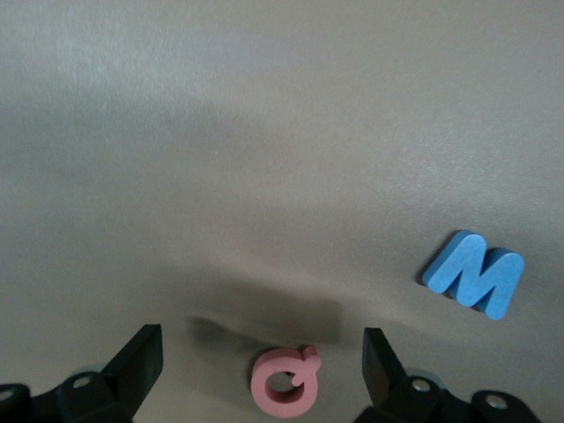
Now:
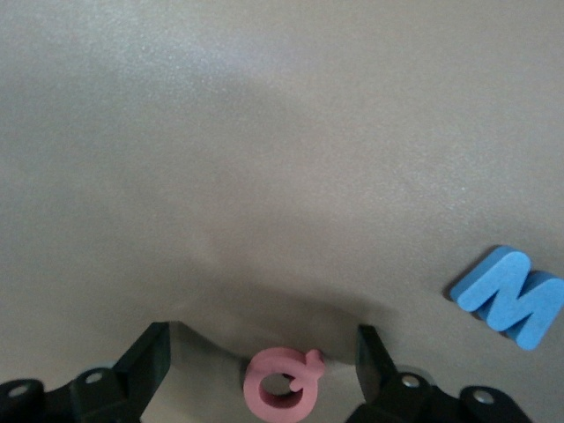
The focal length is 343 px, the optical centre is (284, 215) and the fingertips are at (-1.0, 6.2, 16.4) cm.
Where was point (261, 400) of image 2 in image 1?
[268, 397]
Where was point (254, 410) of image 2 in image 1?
[262, 407]
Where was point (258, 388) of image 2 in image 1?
[264, 386]
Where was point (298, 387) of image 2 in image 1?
[299, 382]
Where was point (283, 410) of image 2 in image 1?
[288, 404]
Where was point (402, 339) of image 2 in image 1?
[386, 326]
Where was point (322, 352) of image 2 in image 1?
[317, 346]
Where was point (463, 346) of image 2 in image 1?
[441, 324]
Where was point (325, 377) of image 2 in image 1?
[322, 369]
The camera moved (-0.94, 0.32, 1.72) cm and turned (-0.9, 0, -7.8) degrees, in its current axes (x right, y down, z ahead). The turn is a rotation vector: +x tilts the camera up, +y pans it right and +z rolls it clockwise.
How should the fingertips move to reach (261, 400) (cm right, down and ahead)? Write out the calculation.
In image 1: (268, 397)
Lens distortion: small
Corrected for the turn = (268, 397) rotated by (0.9, 0, 7.8) degrees = (244, 386)
Parallax in x = 244 - 261 = -17 px
Pixels from centre = 244 - 284 = -40 px
Depth = (focal length · move right - pixels from centre · move ahead) / parallax = (343 · (-0.94) - (-40) · 1.72) / (-17) = (-322.42 - (-68.8)) / (-17) = -253.62 / (-17) = 14.9 cm
Right of the camera = (x - centre x) · depth / focal length = (261 - 284) · 14.9 / 343 = -1.0 cm
Down from the camera = (y - centre y) · depth / focal length = (400 - 215) · 14.9 / 343 = 8.0 cm
From the fingertips = (right, down, depth) - fingertips = (-1.0, 8.0, 14.9) - (-1.0, 6.2, 16.4) = (0.0, 1.8, -1.5) cm
Is that point where the fingertips would close? maybe
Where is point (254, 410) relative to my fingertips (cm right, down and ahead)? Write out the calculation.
In image 1: (262, 407)
Lens distortion: small
Corrected for the turn = (262, 407) rotated by (0.9, 0, 7.8) degrees = (237, 395)
Parallax in x = 237 - 254 = -17 px
Pixels from centre = 237 - 284 = -47 px
Depth = (focal length · move right - pixels from centre · move ahead) / parallax = (343 · (-0.94) - (-47) · 1.72) / (-17) = (-322.42 - (-80.84)) / (-17) = -241.58 / (-17) = 14.2 cm
Right of the camera = (x - centre x) · depth / focal length = (254 - 284) · 14.2 / 343 = -1.2 cm
Down from the camera = (y - centre y) · depth / focal length = (410 - 215) · 14.2 / 343 = 8.1 cm
From the fingertips = (right, down, depth) - fingertips = (-1.2, 8.1, 14.2) - (-1.0, 6.2, 16.4) = (-0.2, 1.9, -2.2) cm
Is that point where the fingertips would close? maybe
